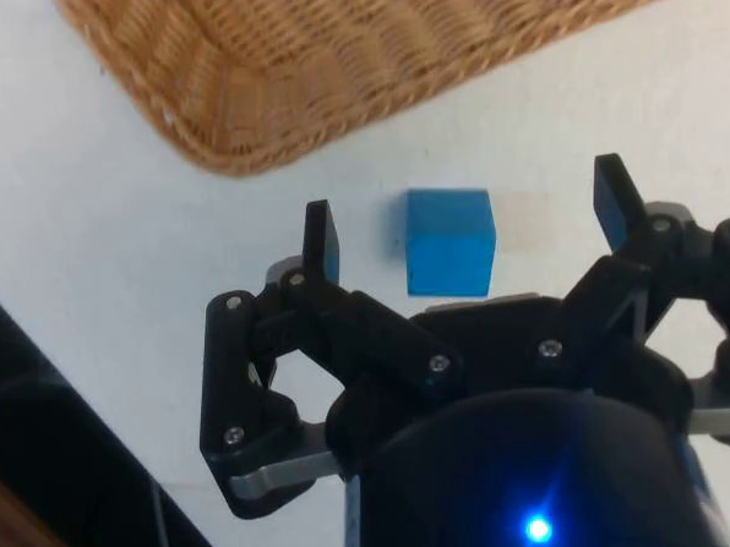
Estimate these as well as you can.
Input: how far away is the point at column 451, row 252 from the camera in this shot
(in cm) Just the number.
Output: 43.5
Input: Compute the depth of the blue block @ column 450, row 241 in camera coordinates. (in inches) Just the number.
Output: 16.9
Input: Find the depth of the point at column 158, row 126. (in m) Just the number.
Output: 0.361
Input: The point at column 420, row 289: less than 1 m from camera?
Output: yes
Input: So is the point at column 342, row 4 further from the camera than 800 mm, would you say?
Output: no
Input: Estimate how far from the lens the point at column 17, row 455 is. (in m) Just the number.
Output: 1.604
